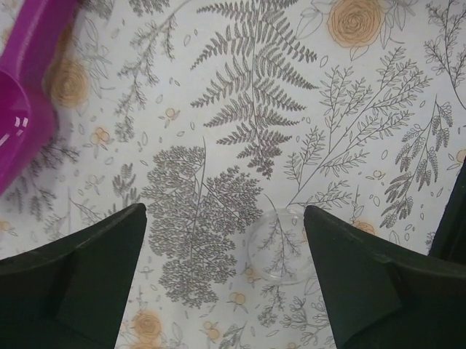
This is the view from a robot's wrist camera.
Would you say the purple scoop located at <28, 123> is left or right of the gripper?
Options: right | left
left
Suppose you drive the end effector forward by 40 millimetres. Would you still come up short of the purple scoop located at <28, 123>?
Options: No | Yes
Yes
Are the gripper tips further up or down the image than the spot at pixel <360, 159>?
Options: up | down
down
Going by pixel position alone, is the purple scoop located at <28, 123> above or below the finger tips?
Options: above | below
above
